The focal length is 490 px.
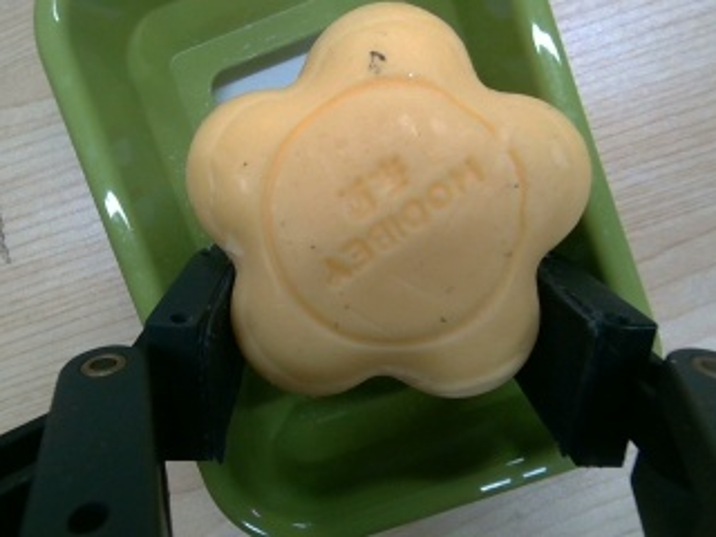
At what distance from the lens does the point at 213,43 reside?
11.2cm

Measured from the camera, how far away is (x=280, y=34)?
0.374 ft

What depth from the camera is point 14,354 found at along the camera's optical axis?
0.127m

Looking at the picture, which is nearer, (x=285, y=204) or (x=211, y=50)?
(x=285, y=204)

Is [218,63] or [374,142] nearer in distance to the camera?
[374,142]

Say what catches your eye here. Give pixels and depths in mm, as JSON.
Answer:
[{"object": "orange flower-shaped soap", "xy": [388, 202], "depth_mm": 65}, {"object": "green soap dish", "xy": [130, 180], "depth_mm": 87}]

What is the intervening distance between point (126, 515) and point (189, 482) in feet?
0.319

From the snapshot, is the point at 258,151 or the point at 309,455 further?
the point at 309,455

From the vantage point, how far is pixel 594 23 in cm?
12.4

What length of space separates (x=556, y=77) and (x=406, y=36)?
1.55 inches

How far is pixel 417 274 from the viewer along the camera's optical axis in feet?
0.216

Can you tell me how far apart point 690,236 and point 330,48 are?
0.360 feet

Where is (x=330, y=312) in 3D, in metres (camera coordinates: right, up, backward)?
(-0.004, -0.006, -0.066)

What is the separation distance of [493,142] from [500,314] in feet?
0.077

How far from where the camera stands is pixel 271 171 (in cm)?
6.5

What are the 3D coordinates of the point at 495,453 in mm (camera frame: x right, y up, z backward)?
(27, -37, -98)

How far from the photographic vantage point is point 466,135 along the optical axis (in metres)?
0.064

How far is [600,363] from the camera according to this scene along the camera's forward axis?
71 mm
